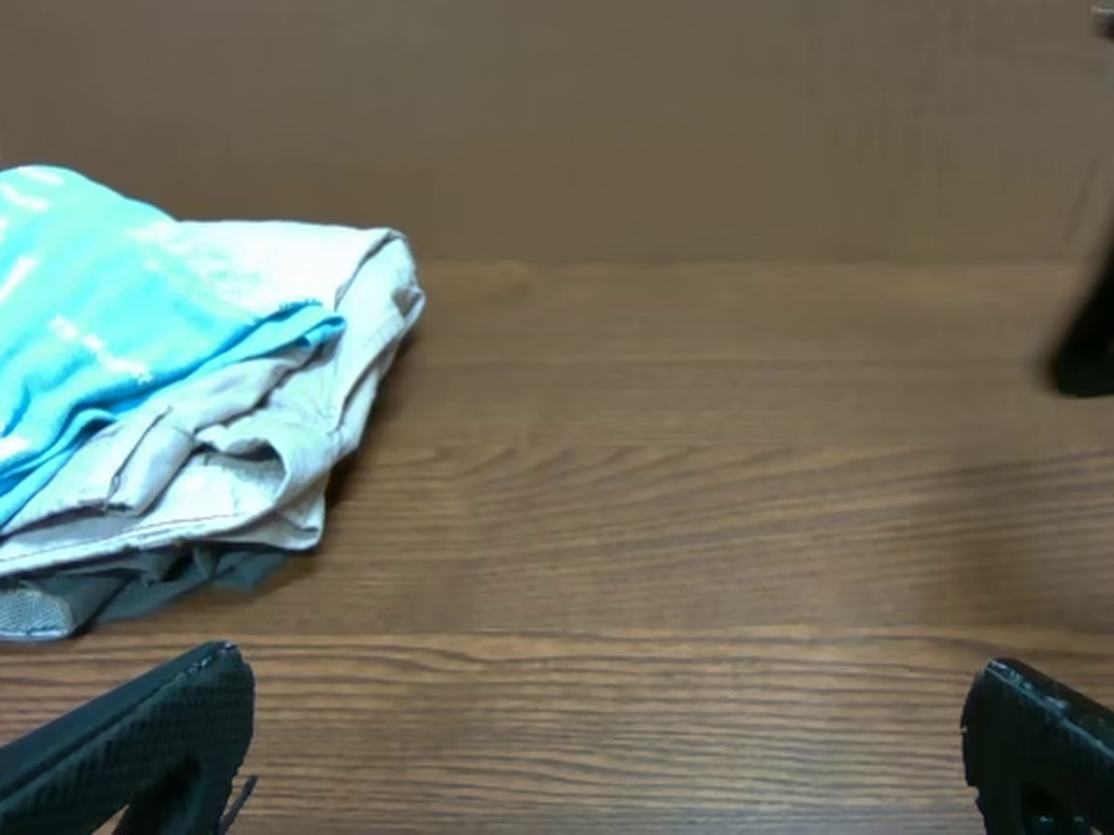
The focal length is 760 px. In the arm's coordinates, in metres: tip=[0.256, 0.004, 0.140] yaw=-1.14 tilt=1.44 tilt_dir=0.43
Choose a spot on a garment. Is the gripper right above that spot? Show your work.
Garment: pixel (52, 309)
Going straight down, the gripper lands: below the image
Error right in the image ≈ -0.245 m
Error up in the image ≈ 0.236 m
Image right, in the arm's axes = (cos(yaw), sin(yaw)) = (cos(-1.14), sin(-1.14)) = (0.418, -0.909)
Image up, in the arm's axes = (-sin(yaw), cos(yaw)) = (0.909, 0.418)
Move = error right × image right + error up × image up = -0.245 × (0.418, -0.909) + 0.236 × (0.909, 0.418) = (0.112, 0.321) m
Goal = tip + move = (0.256, 0.004) + (0.112, 0.321) = (0.368, 0.325) m
Length of the move = √(0.112² + 0.321²) = 0.340 m
Lined up (within 0.02 m)? 0.340 ≥ 0.02, so no
